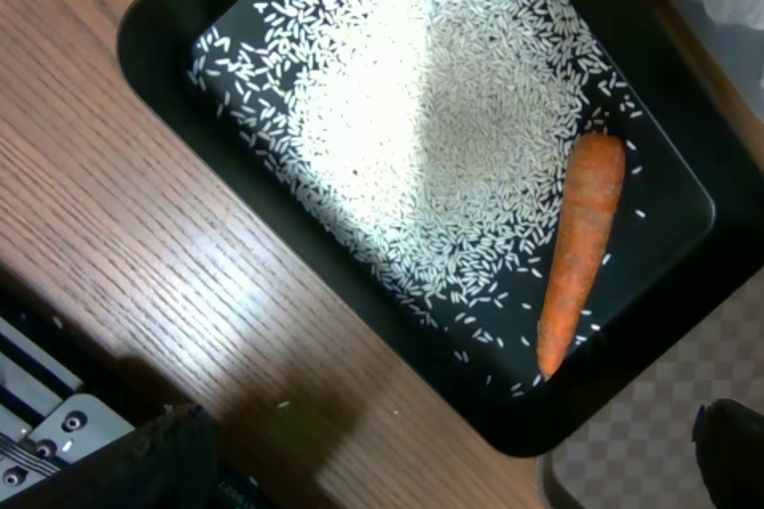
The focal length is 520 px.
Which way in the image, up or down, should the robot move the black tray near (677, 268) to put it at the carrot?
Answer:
Up.
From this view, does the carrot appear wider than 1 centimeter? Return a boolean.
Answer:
True
